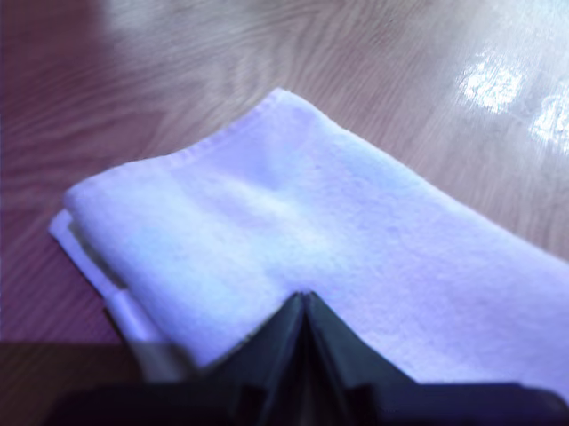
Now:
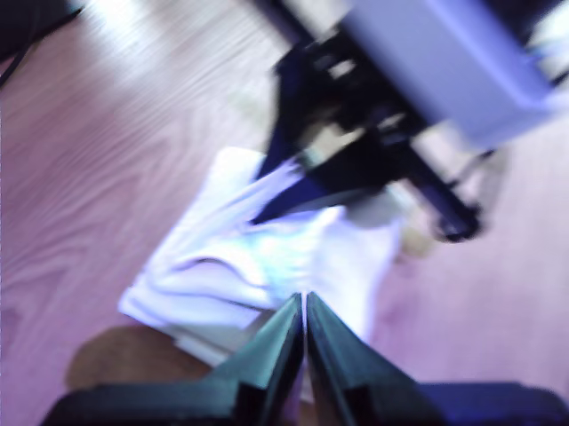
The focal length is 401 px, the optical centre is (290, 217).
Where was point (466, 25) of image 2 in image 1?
out of view
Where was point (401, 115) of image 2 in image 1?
out of view
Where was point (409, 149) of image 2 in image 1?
moved
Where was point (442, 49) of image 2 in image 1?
out of view
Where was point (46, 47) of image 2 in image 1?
out of view
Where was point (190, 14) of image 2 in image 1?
out of view
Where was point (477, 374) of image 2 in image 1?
out of view
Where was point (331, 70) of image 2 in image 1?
out of view
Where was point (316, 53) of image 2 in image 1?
out of view
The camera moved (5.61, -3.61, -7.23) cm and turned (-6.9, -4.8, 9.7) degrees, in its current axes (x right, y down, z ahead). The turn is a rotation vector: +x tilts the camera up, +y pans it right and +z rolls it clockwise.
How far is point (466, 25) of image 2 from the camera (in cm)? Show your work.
In image 1: out of view, so can't triangulate
Estimated depth ≈ 10.1 cm
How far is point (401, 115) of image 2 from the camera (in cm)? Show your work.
In image 1: out of view, so can't triangulate
Estimated depth ≈ 17.5 cm
